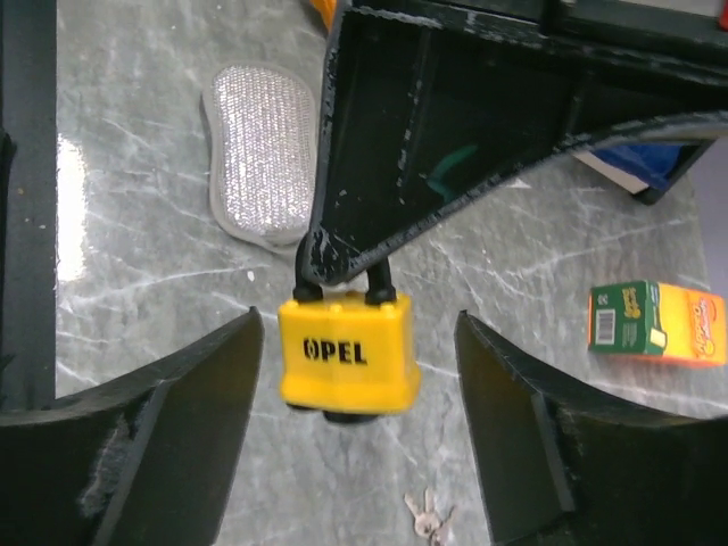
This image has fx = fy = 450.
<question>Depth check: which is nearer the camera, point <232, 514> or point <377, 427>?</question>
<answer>Point <232, 514>.</answer>
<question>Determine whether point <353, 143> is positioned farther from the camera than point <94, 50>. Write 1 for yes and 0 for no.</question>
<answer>0</answer>
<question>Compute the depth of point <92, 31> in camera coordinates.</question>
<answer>13.5 in.</answer>
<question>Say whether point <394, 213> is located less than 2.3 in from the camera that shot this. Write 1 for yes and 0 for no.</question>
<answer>0</answer>
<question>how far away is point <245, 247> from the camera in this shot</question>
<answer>14.2 in.</answer>
